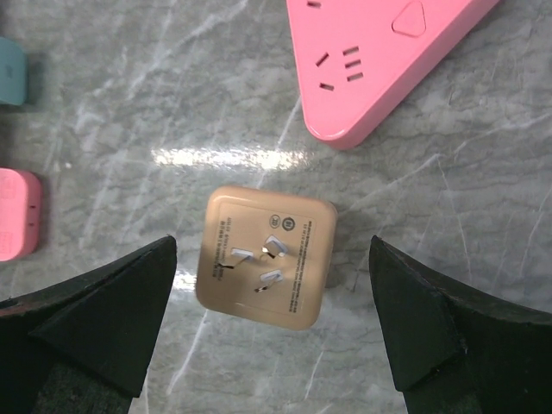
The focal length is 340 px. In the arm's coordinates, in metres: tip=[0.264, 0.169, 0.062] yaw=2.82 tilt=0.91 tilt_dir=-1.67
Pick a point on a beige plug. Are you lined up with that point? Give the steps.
Beige plug: pixel (265, 256)
Spot straight below the gripper: (270, 247)
Offset right in the image ~ 0.000 m
Offset up in the image ~ -0.003 m
Image right, in the arm's axes = (cos(yaw), sin(yaw)) = (cos(2.82), sin(2.82)) = (-0.949, 0.316)
Image up, in the arm's axes = (-sin(yaw), cos(yaw)) = (-0.316, -0.949)
Move = offset right * image right + offset up * image up = 0.000 * (-0.949, 0.316) + (-0.003) * (-0.316, -0.949) = (0.001, 0.003) m
New position = tip + move = (0.264, 0.169) + (0.001, 0.003) = (0.265, 0.172) m
Length of the move = sqrt(0.001**2 + 0.003**2) = 0.003 m
Lined up (within 0.02 m)? 0.003 < 0.02, so yes
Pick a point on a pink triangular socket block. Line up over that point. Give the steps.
Pink triangular socket block: pixel (379, 60)
Spot straight below the gripper: (270, 247)
Offset right in the image ~ 0.047 m
Offset up in the image ~ 0.084 m
Image right, in the arm's axes = (cos(yaw), sin(yaw)) = (cos(2.82), sin(2.82)) = (-0.949, 0.316)
Image up, in the arm's axes = (-sin(yaw), cos(yaw)) = (-0.316, -0.949)
Move = offset right * image right + offset up * image up = 0.047 * (-0.949, 0.316) + 0.084 * (-0.316, -0.949) = (-0.071, -0.065) m
New position = tip + move = (0.264, 0.169) + (-0.071, -0.065) = (0.193, 0.104) m
Length of the move = sqrt((-0.071)**2 + (-0.065)**2) = 0.096 m
Lined up to begin with (within 0.02 m)? 0.096 >= 0.02, so no
